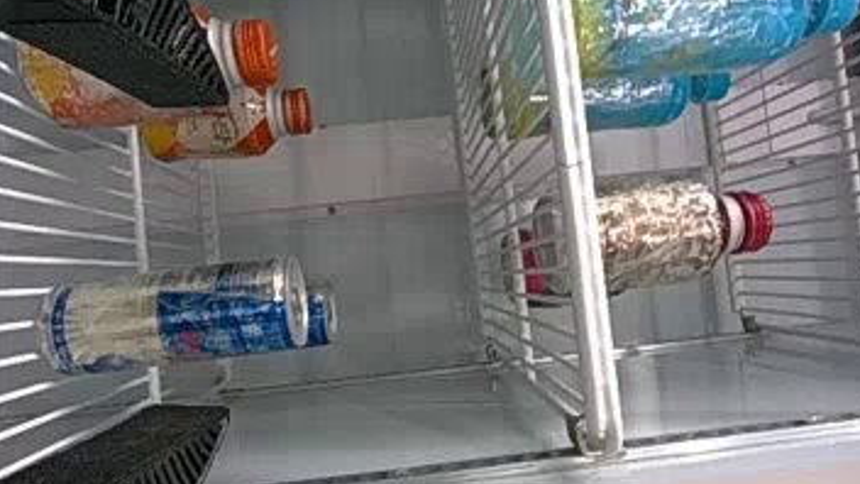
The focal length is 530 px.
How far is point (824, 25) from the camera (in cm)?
32.2
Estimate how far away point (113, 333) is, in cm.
28.2
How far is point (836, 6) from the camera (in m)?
0.319
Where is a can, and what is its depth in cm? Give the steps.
Location: (225, 309)
Endpoints: (168, 273), (179, 360)
Size in pixels = √((179 − 168)² + (360 − 273)²) = 88 px
True size ≈ 4.8 cm
Depth = focal length × true size ÷ size in pixels = 530 × 4.8 ÷ 88 = 28.9 cm
